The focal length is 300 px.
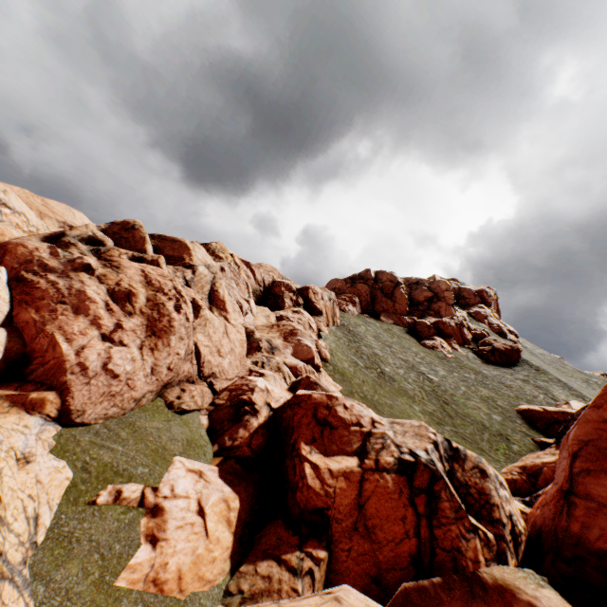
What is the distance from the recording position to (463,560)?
1018 cm

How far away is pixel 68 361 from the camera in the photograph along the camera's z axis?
10.1 metres

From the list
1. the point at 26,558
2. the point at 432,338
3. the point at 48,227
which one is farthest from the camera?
the point at 48,227

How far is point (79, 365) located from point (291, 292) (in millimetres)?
32022

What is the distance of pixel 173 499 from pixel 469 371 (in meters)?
48.6

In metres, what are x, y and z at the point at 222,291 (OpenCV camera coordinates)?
(-5.49, -0.80, 20.56)

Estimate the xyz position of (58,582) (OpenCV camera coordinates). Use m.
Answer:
(-5.40, 6.15, 6.68)

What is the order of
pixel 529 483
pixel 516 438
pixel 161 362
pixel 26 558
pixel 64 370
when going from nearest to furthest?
pixel 26 558 → pixel 64 370 → pixel 161 362 → pixel 529 483 → pixel 516 438

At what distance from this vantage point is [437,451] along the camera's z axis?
509 inches

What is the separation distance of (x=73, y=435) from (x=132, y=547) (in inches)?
151

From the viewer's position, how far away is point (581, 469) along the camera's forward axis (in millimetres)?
12391

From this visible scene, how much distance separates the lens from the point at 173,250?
62.8 ft

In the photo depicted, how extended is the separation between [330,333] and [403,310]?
1083 inches

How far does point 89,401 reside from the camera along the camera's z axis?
1017cm

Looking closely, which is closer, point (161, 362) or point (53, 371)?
point (53, 371)

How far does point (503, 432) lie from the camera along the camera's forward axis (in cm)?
3158

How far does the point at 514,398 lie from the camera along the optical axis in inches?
1598

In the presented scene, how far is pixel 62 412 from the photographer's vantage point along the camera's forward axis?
959cm

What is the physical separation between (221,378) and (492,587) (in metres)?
13.5

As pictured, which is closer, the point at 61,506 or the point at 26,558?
the point at 26,558

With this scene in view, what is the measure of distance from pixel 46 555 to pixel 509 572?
12070 mm

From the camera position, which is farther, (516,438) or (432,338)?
(432,338)

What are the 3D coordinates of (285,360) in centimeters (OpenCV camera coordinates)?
(-145, 476, 2516)
